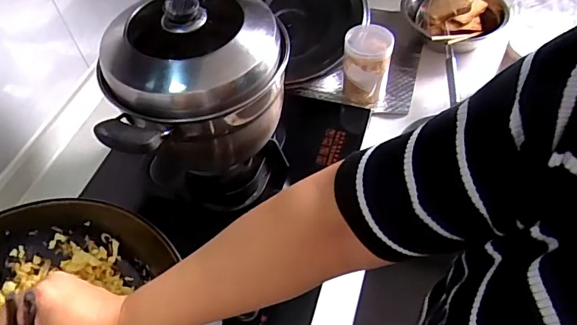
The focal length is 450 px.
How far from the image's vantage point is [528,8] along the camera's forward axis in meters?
1.106

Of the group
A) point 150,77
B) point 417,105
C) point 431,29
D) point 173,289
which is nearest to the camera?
point 173,289

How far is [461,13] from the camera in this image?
3.339 feet

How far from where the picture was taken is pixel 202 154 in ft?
2.202

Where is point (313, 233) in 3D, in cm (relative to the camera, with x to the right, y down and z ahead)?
(2.1, 5.9, 37.6)

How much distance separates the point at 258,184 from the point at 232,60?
25.4 centimetres

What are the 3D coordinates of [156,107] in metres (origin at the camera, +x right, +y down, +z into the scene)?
(-0.173, -0.072, 0.596)

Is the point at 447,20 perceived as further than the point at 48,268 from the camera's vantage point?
Yes

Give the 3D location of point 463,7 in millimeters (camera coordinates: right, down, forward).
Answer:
(393, -347, 1016)

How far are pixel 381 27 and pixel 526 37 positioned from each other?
17.53 inches

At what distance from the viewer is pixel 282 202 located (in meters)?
0.389

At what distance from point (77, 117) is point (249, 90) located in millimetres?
504

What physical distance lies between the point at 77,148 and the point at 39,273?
0.397 meters

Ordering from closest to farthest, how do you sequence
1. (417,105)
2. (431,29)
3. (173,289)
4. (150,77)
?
1. (173,289)
2. (150,77)
3. (417,105)
4. (431,29)

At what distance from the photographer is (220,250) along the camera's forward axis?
1.276 feet

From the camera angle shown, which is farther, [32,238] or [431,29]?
[431,29]

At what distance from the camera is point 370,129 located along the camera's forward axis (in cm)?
92.2

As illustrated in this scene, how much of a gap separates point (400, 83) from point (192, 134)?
551 mm

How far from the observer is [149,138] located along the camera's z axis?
0.555 m

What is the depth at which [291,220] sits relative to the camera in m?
0.374

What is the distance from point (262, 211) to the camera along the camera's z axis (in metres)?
0.398

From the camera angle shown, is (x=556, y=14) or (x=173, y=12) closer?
(x=173, y=12)

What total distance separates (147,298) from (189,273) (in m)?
0.043
